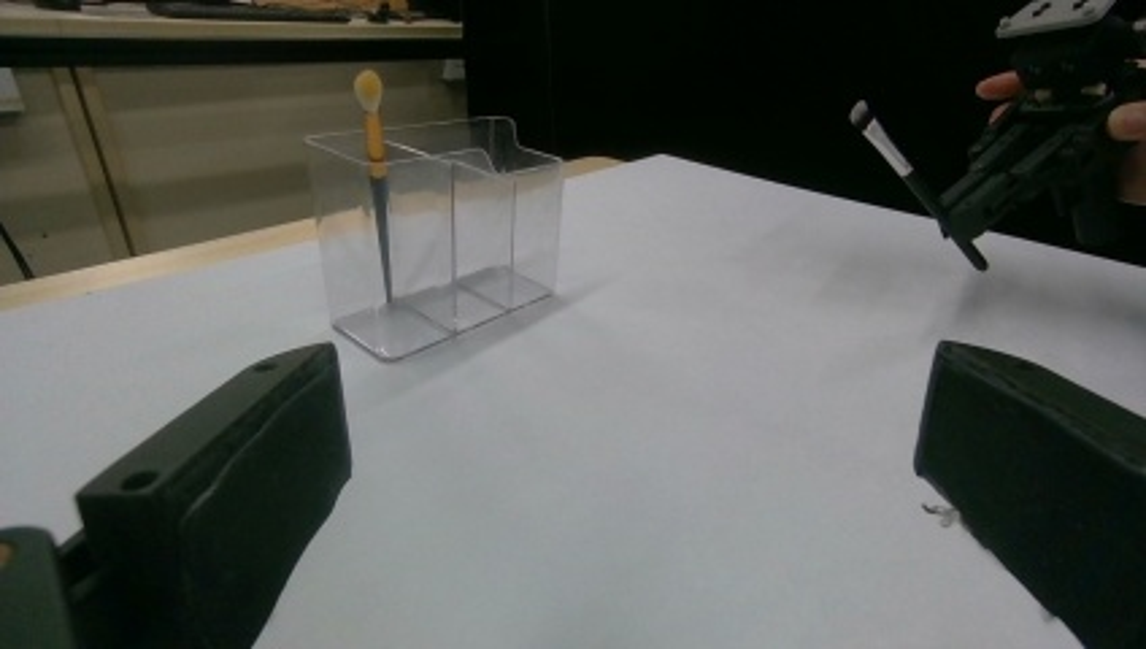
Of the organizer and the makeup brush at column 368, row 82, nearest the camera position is the makeup brush.
